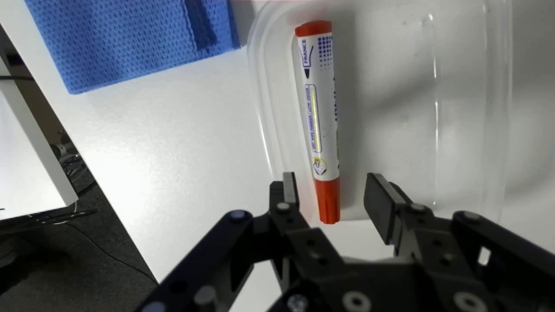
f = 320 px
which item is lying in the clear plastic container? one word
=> Marker
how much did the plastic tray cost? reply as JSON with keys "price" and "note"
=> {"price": null, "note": "can't tell the price from a photo"}
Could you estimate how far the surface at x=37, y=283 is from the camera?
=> It's 167.3 cm away.
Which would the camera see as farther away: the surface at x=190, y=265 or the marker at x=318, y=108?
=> The marker at x=318, y=108 lies farther out.
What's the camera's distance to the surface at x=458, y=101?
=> I'd estimate 20.1 cm.
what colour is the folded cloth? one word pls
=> Blue
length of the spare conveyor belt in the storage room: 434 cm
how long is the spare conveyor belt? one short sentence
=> The spare conveyor belt is 434 cm long.
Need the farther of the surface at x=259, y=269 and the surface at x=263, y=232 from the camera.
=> That would be the surface at x=259, y=269.
